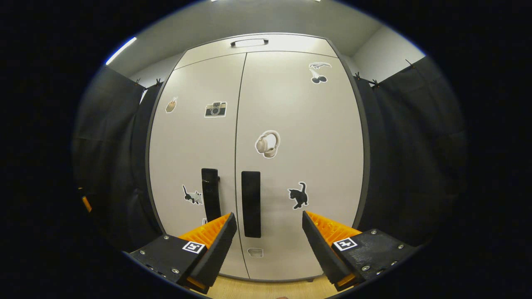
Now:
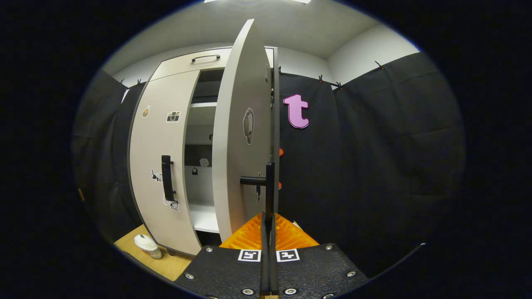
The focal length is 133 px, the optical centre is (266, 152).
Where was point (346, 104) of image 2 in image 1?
[387, 102]
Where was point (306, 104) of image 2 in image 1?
hidden
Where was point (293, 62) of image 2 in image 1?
hidden
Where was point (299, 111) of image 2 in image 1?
hidden
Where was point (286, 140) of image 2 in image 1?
hidden
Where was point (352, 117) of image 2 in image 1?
[393, 116]
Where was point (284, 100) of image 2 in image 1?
hidden
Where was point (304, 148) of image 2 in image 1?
hidden
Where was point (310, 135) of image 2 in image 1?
hidden
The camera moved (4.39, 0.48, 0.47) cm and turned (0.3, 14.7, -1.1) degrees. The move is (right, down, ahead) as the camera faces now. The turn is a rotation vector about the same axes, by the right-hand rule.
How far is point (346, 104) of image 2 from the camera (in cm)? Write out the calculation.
In image 1: (387, 102)
Lens distortion: too large to triangulate
Depth: about 30.0 cm
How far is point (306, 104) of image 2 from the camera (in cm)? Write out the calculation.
In image 1: hidden, so can't triangulate
Depth: about 30.4 cm
